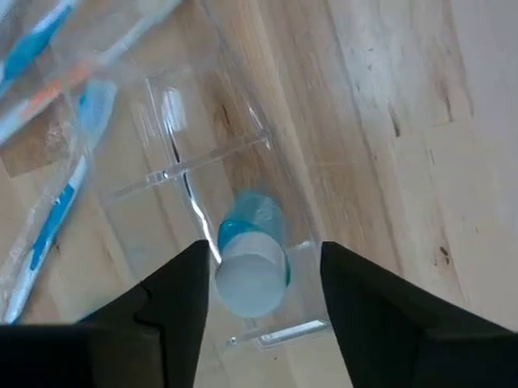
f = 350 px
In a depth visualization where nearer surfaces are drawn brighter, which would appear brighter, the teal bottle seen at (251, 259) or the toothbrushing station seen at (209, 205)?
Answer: the teal bottle
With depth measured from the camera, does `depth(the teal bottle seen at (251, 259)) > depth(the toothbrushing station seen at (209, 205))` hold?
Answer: no
